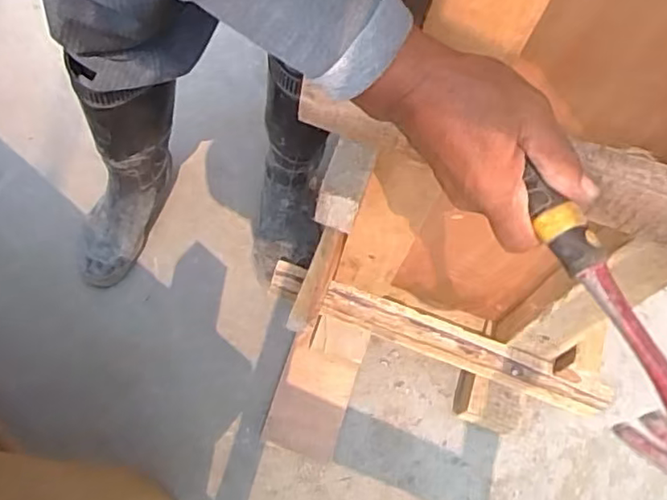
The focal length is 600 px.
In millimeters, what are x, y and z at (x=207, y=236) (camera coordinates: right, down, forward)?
(-206, -21, 971)

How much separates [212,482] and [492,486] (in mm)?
394

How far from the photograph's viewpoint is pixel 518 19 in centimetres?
40.6

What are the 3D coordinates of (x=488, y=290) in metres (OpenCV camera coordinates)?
(0.206, 0.054, 0.821)

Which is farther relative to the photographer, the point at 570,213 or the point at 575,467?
the point at 575,467

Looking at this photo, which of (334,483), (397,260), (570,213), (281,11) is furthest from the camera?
(334,483)

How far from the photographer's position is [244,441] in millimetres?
842

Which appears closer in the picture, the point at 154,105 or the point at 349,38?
the point at 349,38

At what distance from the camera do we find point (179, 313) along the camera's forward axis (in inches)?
36.72

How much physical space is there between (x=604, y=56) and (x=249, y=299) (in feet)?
2.006

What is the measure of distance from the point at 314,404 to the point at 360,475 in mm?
115

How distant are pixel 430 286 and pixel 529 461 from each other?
11.48 inches

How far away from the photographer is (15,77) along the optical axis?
106.5 cm

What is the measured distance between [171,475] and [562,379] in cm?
54.2

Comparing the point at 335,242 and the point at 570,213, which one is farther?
the point at 335,242

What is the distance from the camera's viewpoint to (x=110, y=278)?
0.903m

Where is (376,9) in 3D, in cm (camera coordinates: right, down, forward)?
(2.2, -12.7, 32.2)

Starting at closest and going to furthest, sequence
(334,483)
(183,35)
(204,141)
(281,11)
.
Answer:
(281,11), (183,35), (334,483), (204,141)

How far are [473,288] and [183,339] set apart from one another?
1.438 ft

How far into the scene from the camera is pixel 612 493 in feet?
2.893

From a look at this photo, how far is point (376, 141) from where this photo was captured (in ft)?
1.659

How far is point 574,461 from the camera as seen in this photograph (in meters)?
0.892

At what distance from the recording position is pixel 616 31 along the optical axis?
0.451m
